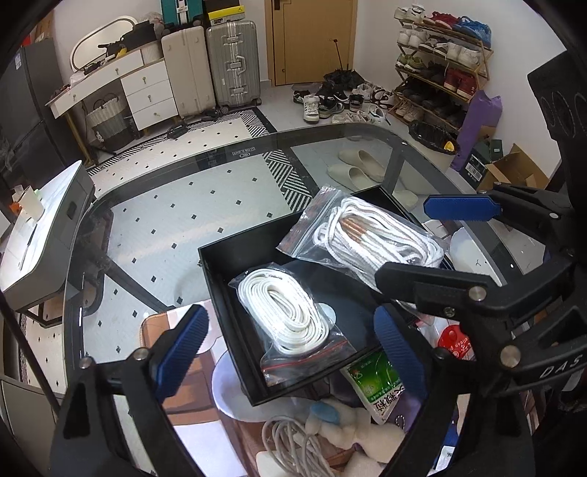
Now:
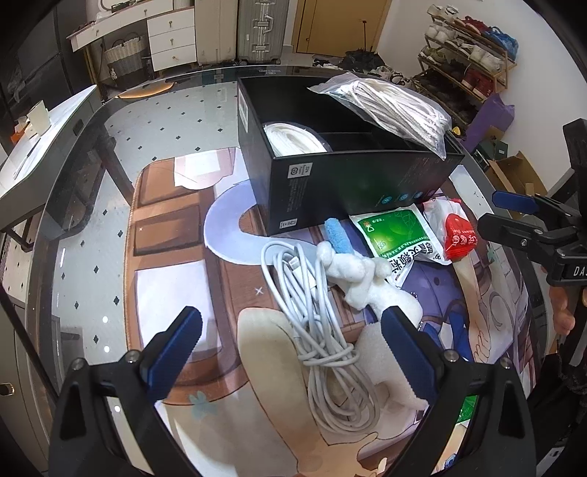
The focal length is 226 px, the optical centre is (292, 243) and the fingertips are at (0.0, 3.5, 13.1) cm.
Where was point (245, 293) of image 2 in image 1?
[258, 442]
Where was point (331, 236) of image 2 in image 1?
[316, 414]
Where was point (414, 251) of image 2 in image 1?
[400, 390]
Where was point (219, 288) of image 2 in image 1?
[238, 440]
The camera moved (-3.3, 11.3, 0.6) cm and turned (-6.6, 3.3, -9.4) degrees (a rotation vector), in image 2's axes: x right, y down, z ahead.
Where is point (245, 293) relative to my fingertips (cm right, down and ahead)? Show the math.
Match in image 1: (258, 442)
Lens distortion: too large to triangulate
Estimated depth ≈ 14.4 cm
Right of the camera ≈ -3.1 cm
Down from the camera ≈ 3.3 cm
Offset = (right, down, depth) − fingertips = (-3.1, 3.3, 14.4) − (0.0, 3.5, 13.1) = (-3.1, -0.2, 1.3) cm
Is that point where the fingertips would close? maybe
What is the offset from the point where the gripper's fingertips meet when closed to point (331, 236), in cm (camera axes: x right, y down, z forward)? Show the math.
Match in image 1: (316, 414)
Lens distortion: too large to triangulate
Estimated depth ≈ 13.5 cm
Right of the camera = (x − centre x) × depth ÷ focal length = (331 − 292) × 13.5 ÷ 226 = 2.3 cm
Down from the camera = (y − centre y) × depth ÷ focal length = (236 − 243) × 13.5 ÷ 226 = -0.4 cm
Offset = (right, down, depth) − fingertips = (2.3, -0.4, 13.5) − (0.0, 3.5, 13.1) = (2.3, -3.9, 0.4) cm
Is that point where the fingertips would close? no
